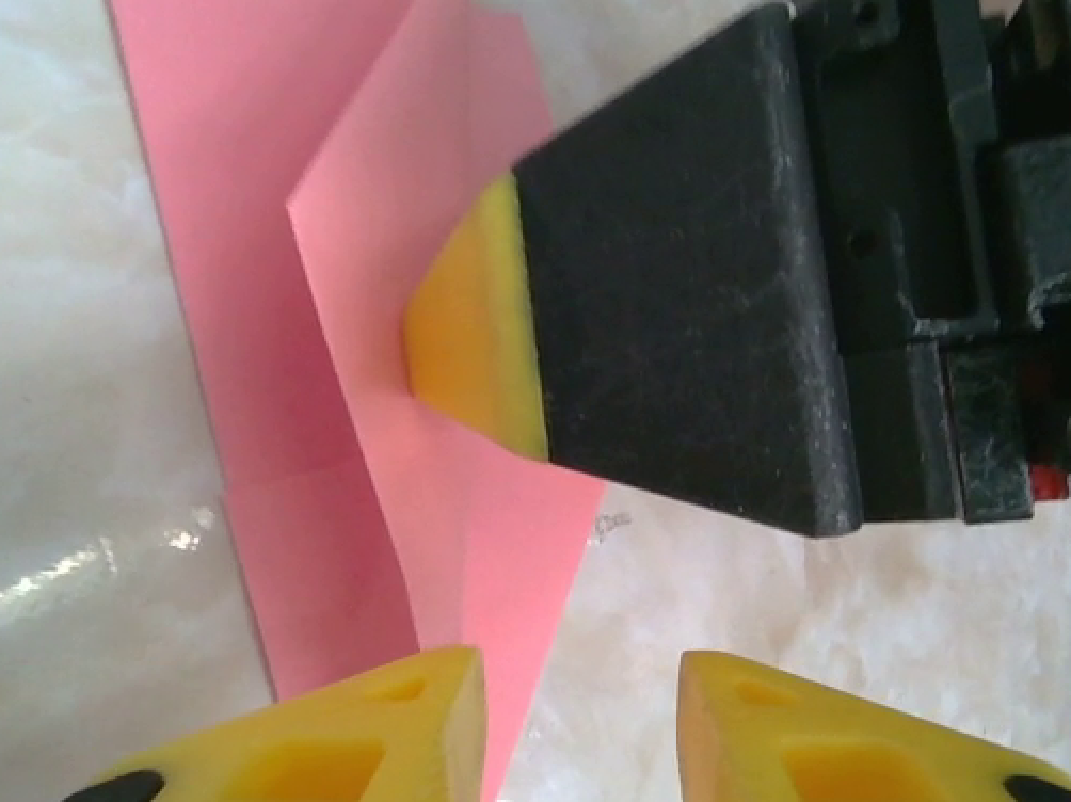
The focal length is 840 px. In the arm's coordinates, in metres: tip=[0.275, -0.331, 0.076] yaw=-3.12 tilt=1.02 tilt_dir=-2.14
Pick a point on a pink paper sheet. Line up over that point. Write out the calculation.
Pink paper sheet: pixel (393, 534)
Where the gripper would land: (328, 680)
Error right in the image ≈ 0.010 m
Error up in the image ≈ 0.025 m
Image right, in the arm's axes = (cos(yaw), sin(yaw)) = (cos(-3.12), sin(-3.12)) = (-1.000, -0.022)
Image up, in the arm's axes = (-sin(yaw), cos(yaw)) = (0.022, -1.000)
Move = error right · image right + error up · image up = 0.010 · (-1.000, -0.022) + 0.025 · (0.022, -1.000) = (-0.009, -0.025) m
Target = tip + move = (0.275, -0.331) + (-0.009, -0.025) = (0.266, -0.356) m
Distance to move = √((-0.009)² + (-0.025)²) = 0.027 m
Lined up before the move (within 0.02 m)? 0.027 ≥ 0.02, so no
